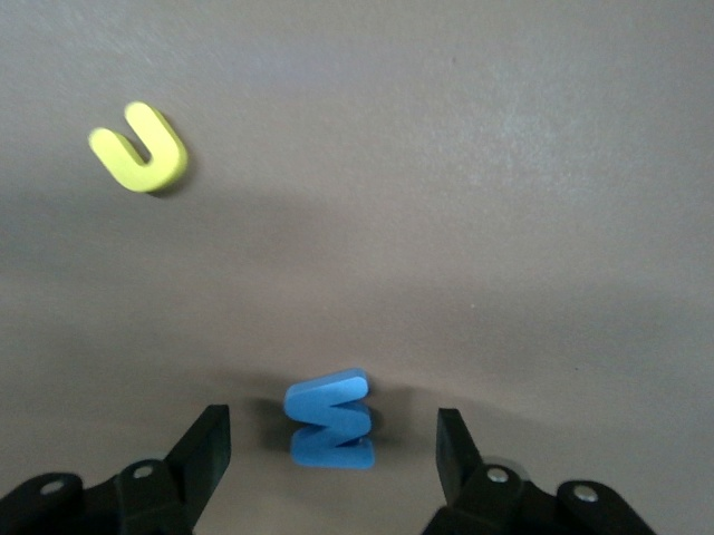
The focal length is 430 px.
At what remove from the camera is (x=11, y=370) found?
0.157 meters

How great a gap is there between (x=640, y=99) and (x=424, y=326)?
0.360ft

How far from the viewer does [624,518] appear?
0.303 feet

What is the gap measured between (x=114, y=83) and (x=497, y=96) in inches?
4.98

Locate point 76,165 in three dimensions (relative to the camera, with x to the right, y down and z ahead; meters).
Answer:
(-0.095, -0.036, 0.143)

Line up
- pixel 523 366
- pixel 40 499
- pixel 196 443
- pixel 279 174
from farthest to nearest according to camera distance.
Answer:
1. pixel 523 366
2. pixel 279 174
3. pixel 196 443
4. pixel 40 499

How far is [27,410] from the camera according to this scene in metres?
0.160

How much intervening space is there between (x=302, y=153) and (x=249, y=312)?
0.060 metres

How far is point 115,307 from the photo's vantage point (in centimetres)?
15.4

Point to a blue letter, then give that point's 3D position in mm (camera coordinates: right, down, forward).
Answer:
[330,419], at (-11, 55, 160)

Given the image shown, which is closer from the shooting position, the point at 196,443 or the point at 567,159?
the point at 196,443

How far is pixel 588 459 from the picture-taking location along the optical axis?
0.587ft

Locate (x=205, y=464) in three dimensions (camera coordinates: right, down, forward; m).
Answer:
(-0.047, 0.059, 0.131)

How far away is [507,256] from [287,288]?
8.1cm

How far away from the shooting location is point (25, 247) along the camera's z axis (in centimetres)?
14.8

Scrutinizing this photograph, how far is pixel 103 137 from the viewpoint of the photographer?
0.135 metres

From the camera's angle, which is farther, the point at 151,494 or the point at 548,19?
the point at 548,19

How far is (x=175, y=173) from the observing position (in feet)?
0.459
